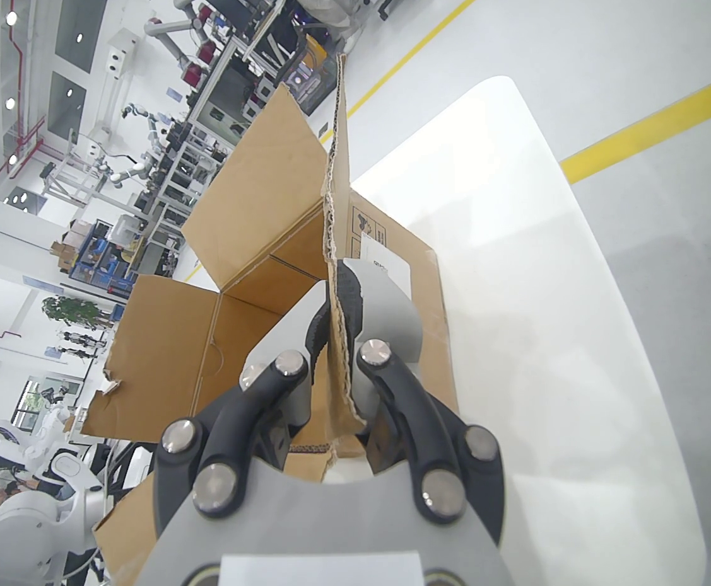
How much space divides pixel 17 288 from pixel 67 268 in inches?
41.57

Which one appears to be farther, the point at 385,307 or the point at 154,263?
the point at 154,263

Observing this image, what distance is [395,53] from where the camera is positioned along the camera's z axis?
195.2 centimetres

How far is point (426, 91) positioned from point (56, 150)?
265.02 inches

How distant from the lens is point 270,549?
0.05 meters

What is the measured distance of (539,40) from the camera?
45.13 inches

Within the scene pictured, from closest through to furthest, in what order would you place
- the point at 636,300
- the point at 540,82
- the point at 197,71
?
the point at 636,300
the point at 540,82
the point at 197,71

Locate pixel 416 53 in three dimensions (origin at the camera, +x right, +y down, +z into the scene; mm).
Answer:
(362, -1448, 1760)

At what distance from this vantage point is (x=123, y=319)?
0.39 meters

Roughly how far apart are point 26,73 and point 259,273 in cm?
659.4

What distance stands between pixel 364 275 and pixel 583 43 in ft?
4.87

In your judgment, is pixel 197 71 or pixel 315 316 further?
pixel 197 71

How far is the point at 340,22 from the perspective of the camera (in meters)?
2.45

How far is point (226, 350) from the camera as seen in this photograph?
0.45m

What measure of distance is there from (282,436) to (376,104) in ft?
7.27

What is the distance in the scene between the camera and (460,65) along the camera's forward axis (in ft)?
4.73

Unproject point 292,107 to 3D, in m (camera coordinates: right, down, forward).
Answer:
(-0.065, -0.182, 0.286)

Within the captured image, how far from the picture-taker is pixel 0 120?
371.4 centimetres

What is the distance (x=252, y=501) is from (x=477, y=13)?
2155 millimetres

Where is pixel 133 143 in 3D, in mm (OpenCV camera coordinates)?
(-3855, -2564, 4756)

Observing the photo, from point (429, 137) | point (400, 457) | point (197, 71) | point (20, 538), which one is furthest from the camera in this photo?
point (197, 71)

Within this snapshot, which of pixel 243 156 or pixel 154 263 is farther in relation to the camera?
pixel 154 263

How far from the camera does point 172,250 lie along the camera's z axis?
4.60 meters
